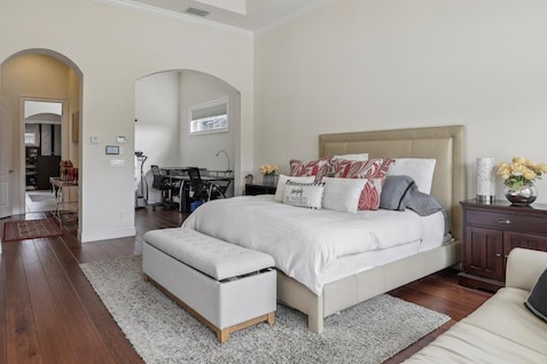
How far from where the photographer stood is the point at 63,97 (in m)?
7.63

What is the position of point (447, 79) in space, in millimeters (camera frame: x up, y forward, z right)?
(1111, 3915, 1872)

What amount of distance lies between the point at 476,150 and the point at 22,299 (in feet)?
14.6

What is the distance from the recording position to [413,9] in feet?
13.6

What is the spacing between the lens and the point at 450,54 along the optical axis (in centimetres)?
389

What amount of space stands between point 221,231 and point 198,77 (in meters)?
6.42

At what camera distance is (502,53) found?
350cm

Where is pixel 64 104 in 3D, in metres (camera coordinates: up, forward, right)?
(1.75, 7.84, -4.72)

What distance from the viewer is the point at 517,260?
2243 millimetres

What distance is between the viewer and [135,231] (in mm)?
5532

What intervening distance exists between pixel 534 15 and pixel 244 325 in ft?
12.0

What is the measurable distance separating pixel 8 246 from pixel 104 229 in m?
1.15

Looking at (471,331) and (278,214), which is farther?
(278,214)

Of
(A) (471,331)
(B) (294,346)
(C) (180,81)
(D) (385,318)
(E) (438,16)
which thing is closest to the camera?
(A) (471,331)

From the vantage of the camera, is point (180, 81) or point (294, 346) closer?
point (294, 346)

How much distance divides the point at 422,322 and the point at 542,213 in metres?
1.32

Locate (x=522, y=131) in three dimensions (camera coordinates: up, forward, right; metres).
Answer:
(0.48, 3.43, 2.30)

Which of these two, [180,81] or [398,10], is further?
[180,81]

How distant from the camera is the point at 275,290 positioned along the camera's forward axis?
261 centimetres

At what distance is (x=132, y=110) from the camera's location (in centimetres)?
522

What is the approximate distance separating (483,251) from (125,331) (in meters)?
3.06

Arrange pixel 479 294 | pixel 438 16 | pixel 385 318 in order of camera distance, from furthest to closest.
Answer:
1. pixel 438 16
2. pixel 479 294
3. pixel 385 318

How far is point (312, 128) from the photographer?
5.47 metres
